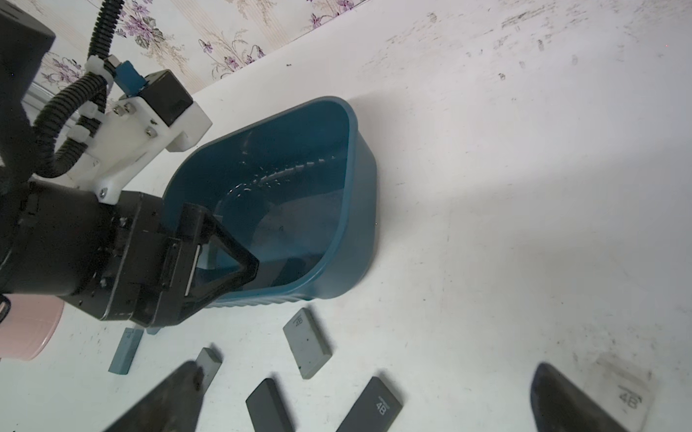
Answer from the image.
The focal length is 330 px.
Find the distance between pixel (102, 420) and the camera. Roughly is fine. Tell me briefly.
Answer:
Approximately 38 centimeters.
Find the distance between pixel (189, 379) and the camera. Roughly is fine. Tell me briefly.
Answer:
Approximately 9 centimeters.
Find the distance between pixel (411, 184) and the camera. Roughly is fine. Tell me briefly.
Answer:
Approximately 29 centimeters.
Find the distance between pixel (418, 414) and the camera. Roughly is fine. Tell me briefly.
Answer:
Approximately 22 centimeters.
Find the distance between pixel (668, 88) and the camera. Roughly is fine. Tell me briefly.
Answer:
Approximately 21 centimeters.
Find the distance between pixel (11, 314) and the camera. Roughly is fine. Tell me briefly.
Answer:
Approximately 49 centimeters.
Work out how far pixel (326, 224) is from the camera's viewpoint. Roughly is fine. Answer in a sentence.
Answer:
It's 32 centimeters away.
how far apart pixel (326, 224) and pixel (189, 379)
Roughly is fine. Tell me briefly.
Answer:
About 23 centimeters.
